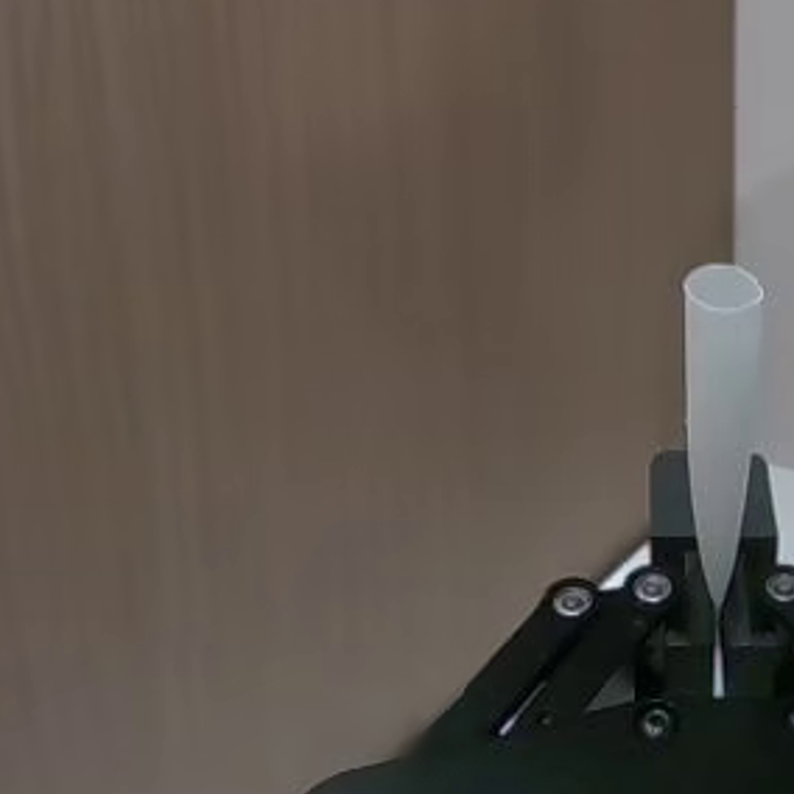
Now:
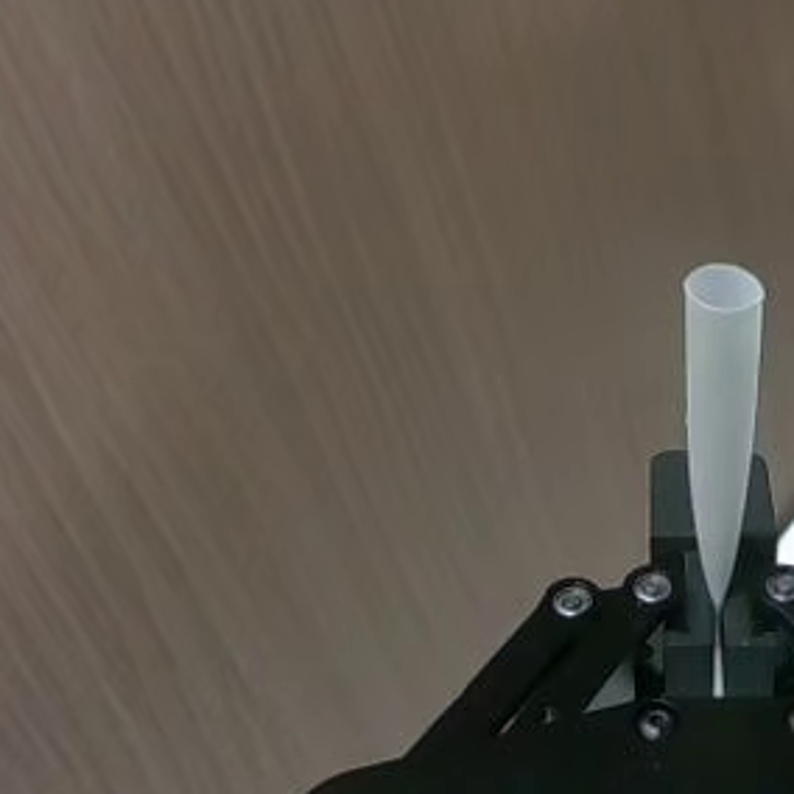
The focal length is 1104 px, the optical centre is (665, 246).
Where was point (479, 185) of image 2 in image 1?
[214, 270]
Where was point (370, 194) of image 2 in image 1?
[96, 248]
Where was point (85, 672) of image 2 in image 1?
out of view
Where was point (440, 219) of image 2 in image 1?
[164, 292]
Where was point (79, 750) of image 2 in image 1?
out of view
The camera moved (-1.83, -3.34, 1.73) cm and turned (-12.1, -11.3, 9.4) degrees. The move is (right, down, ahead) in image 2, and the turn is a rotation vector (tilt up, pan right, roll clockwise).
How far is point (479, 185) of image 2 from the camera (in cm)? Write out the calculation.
In image 1: (214, 270)
Lens distortion: small
With the camera's turn undone = (214, 270) rotated by (12.1, 11.3, -9.4) degrees = (439, 93)
Disparity in y = 93 - 185 = -92 px
Pixels from centre = 93 - 246 = -153 px
Depth = (focal length * move down - pixels from centre * move ahead) / disparity = (1104 * (-3.34) - (-153) * 1.73) / (-92) = (-3687.36 - (-264.69)) / (-92) = -3422.67 / (-92) = 37.2 cm
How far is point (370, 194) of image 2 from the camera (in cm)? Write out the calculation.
In image 1: (96, 248)
Lens distortion: small
With the camera's turn undone = (96, 248) rotated by (12.1, 11.3, -9.4) degrees = (332, 92)
Disparity in y = 92 - 194 = -102 px
Pixels from centre = 92 - 246 = -154 px
Depth = (focal length * move down - pixels from centre * move ahead) / disparity = (1104 * (-3.34) - (-154) * 1.73) / (-102) = (-3687.36 - (-266.42)) / (-102) = -3420.94 / (-102) = 33.5 cm
